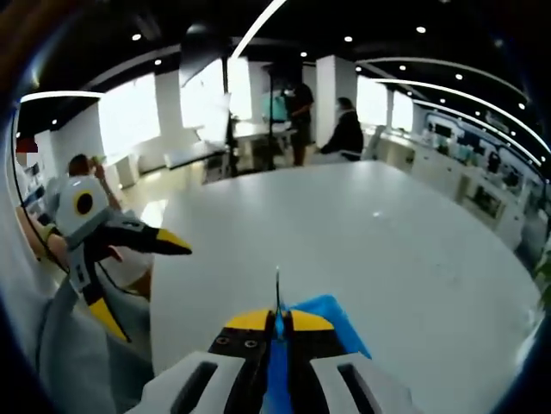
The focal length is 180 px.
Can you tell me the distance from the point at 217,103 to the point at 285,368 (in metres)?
0.939

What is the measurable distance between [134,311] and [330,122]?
3688 mm

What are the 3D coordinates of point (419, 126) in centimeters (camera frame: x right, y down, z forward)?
(447.2, -295.0, 386.3)

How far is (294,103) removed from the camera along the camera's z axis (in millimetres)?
1897

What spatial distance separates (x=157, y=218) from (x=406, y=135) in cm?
540.6

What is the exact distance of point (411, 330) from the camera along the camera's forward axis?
19.8cm

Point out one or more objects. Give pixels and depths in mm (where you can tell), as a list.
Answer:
- container (332, 312): 220 mm
- tweezers (277, 293)

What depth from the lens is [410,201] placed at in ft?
1.823

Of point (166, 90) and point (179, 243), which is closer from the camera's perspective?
point (179, 243)

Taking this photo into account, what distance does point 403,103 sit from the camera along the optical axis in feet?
12.086

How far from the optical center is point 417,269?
0.996ft

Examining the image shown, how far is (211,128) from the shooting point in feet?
2.584

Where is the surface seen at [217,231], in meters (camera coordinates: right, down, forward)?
(-0.149, 0.029, 0.431)

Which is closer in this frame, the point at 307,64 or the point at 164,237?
the point at 164,237

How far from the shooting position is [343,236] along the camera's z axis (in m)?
0.408

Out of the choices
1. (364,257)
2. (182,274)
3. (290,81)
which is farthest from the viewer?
(290,81)

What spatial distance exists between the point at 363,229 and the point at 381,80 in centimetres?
539.5

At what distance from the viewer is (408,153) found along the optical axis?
2286 mm
